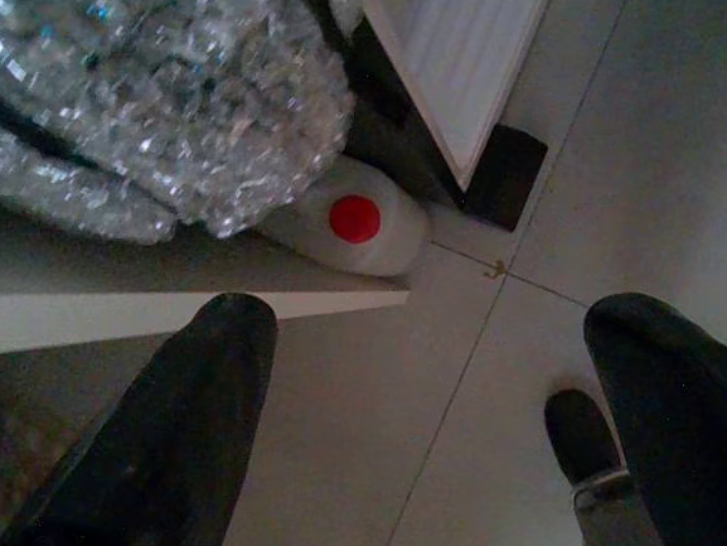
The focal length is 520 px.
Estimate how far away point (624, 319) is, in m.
0.092
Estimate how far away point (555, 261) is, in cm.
64.2
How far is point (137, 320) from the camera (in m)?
0.236
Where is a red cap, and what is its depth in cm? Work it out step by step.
Position in the image: (354, 217)
Endpoints: (328, 219), (381, 219)
Size in the image = 381 - 328 = 53 px
True size ≈ 5.1 cm
Depth = focal length · true size / size in the image = 520 · 5.1 / 53 = 50.0 cm
